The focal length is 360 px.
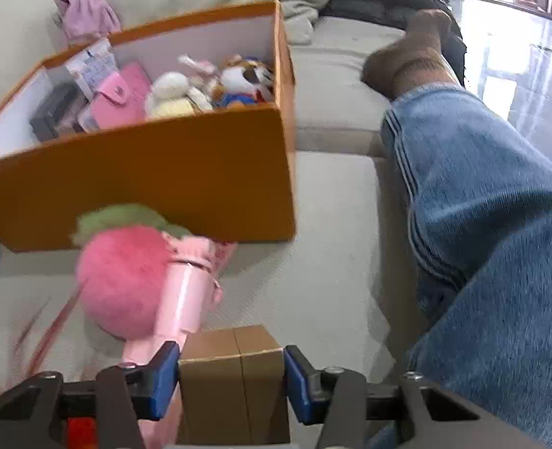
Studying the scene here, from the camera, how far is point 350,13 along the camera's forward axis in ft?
1.682

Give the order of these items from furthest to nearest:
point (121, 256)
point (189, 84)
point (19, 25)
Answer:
point (19, 25), point (189, 84), point (121, 256)

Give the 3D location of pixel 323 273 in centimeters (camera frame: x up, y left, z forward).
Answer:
(-3.6, -3.5, 26.9)

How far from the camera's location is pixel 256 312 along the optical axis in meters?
0.260

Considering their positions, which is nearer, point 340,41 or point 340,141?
point 340,141

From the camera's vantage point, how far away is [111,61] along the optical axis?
349 mm

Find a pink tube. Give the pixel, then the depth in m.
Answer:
(180, 307), 0.219 m

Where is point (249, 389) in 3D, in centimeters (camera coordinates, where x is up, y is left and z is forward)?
(-5.3, 0.8, 10.9)

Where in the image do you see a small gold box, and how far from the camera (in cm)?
(229,395), 10.8 cm

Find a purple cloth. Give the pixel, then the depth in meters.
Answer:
(83,11), 0.470 meters

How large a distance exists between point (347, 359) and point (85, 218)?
0.211 m

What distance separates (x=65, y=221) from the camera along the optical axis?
27.2 centimetres

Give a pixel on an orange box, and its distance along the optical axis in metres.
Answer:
(151, 181), 0.227 metres

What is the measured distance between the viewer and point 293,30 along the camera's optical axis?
45.4 centimetres

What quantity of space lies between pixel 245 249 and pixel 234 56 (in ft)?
0.668

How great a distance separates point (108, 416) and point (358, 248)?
0.784 feet

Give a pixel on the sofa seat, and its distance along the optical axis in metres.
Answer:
(335, 288), 0.260 metres

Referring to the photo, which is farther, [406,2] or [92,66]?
[406,2]

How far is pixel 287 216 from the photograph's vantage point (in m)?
0.266

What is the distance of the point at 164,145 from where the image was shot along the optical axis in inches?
7.94

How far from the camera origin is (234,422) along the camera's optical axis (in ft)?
0.357

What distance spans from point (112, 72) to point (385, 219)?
1.073 ft
